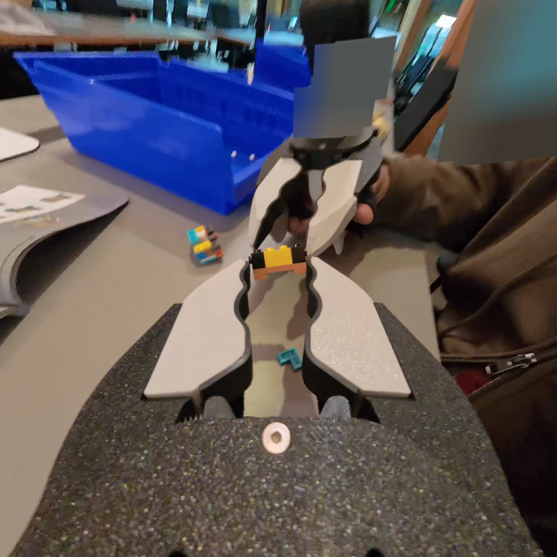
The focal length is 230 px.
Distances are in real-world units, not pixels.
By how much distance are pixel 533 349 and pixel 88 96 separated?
483 millimetres

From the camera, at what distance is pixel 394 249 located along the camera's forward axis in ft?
1.026

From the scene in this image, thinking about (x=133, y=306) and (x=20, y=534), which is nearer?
(x=20, y=534)

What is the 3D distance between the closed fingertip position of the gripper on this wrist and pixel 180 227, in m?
0.179

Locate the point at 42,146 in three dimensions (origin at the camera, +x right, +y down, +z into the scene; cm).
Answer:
(-34.5, -19.3, 34.2)

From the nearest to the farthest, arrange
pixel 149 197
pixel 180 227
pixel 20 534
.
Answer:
pixel 20 534 < pixel 180 227 < pixel 149 197

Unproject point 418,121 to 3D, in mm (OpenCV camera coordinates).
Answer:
(484, -543, 809)

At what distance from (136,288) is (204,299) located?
0.149m

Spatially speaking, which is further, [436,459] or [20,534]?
[20,534]

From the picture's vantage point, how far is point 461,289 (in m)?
0.280

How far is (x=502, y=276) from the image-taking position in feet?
0.724

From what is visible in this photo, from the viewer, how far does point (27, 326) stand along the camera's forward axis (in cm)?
17.2

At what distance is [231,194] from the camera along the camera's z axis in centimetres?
26.5

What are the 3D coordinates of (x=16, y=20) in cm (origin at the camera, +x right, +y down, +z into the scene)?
(-137.8, -135.7, 122.7)

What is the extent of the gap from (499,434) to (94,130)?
0.521 metres

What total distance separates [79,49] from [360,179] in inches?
92.45

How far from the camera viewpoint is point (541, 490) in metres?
0.148

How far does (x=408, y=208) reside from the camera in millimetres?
299

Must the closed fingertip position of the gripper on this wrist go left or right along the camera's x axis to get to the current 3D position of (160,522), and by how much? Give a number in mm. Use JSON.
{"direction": "left", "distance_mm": 19}

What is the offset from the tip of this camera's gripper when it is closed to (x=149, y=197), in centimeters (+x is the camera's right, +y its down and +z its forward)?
(-16.5, -9.4, 15.6)

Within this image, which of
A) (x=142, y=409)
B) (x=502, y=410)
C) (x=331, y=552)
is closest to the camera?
(x=331, y=552)

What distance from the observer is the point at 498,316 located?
0.698 ft

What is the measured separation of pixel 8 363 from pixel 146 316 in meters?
0.083

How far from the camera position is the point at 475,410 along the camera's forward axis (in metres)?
0.197

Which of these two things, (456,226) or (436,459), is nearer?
(436,459)

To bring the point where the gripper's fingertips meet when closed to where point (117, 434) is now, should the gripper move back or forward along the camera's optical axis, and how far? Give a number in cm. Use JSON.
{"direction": "back", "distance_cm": 9.1}

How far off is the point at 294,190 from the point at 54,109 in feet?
1.146
